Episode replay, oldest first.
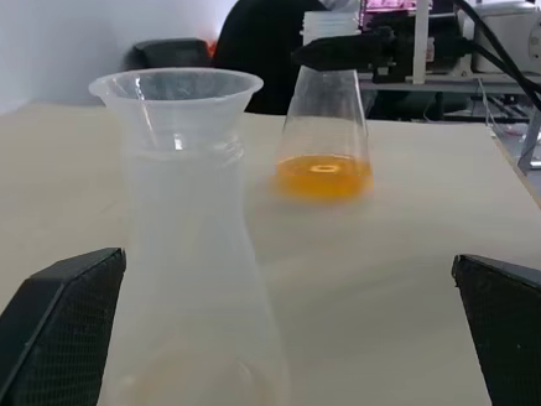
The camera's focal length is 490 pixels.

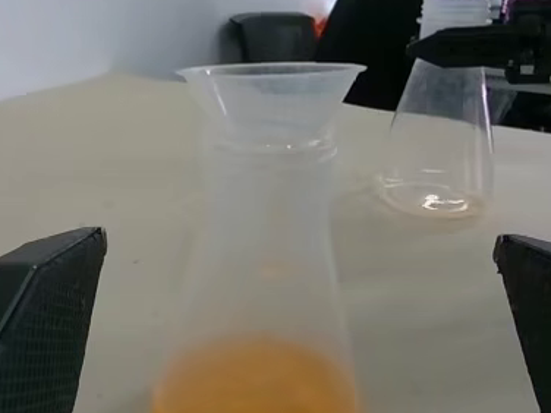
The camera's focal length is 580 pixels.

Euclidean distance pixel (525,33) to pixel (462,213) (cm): 15.1
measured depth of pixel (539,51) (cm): 36.3
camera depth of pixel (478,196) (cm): 46.7
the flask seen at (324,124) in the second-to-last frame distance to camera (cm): 40.7
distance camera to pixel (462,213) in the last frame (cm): 46.2
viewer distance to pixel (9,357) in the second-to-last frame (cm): 5.7
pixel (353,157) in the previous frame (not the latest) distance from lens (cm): 42.6
